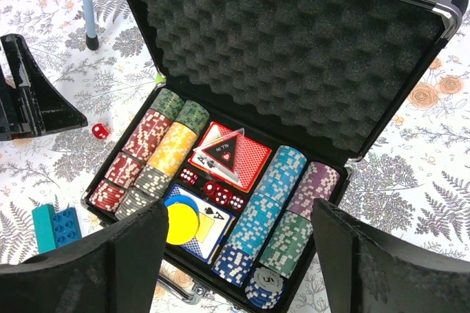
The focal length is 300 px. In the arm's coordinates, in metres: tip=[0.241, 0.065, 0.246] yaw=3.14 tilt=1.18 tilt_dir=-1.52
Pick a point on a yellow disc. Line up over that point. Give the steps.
Yellow disc: at (184, 221)
Where the gripper would land: (264, 236)
Offset right in the picture ≈ -0.097 m
Offset up in the picture ≈ 0.019 m
Picture right, in the arm's axes = (cos(yaw), sin(yaw)) = (cos(3.14), sin(3.14)) = (-1.000, 0.002)
Picture up, in the arm's axes = (-sin(yaw), cos(yaw)) = (-0.002, -1.000)
Move = offset right × picture right + offset up × picture up = -0.097 × (-1.000, 0.002) + 0.019 × (-0.002, -1.000) = (0.097, -0.019) m
New position = tip + move = (0.241, 0.065) + (0.097, -0.019) = (0.338, 0.046) m
Length of the move = √(0.097² + (-0.019)²) = 0.099 m
Lined up already (within 0.02 m)? 0.099 ≥ 0.02, so no
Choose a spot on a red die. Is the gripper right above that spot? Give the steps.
Red die: at (99, 130)
Where the gripper would land: (264, 236)
Offset right in the picture ≈ -0.244 m
Offset up in the picture ≈ 0.160 m
Picture right, in the arm's axes = (cos(yaw), sin(yaw)) = (cos(3.14), sin(3.14)) = (-1.000, 0.002)
Picture up, in the arm's axes = (-sin(yaw), cos(yaw)) = (-0.002, -1.000)
Move = offset right × picture right + offset up × picture up = -0.244 × (-1.000, 0.002) + 0.160 × (-0.002, -1.000) = (0.244, -0.160) m
New position = tip + move = (0.241, 0.065) + (0.244, -0.160) = (0.485, -0.095) m
Length of the move = √(0.244² + (-0.160)²) = 0.292 m
Lined up (within 0.02 m)? 0.292 ≥ 0.02, so no
